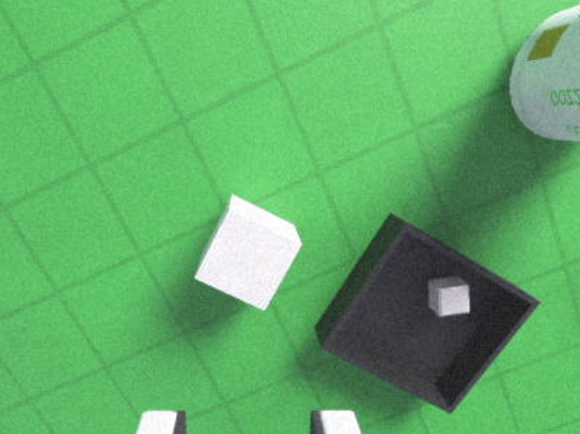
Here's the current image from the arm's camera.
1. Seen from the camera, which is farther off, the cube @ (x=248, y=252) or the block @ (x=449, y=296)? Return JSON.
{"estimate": "block"}
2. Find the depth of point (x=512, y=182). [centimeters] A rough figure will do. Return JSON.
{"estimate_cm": 28}
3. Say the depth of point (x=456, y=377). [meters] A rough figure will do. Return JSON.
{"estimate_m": 0.29}
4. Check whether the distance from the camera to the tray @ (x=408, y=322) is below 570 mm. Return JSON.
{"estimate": true}
